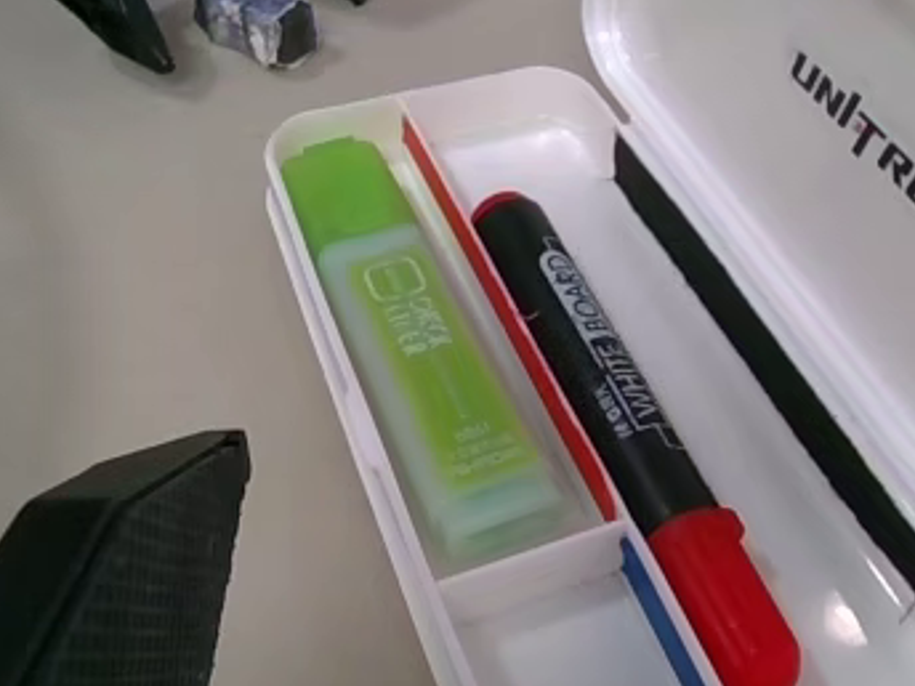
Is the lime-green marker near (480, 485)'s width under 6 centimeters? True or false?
true
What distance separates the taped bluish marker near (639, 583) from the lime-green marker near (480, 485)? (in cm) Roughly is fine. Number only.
3
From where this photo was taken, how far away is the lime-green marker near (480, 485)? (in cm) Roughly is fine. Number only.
19
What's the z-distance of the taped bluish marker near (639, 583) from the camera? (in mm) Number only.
188
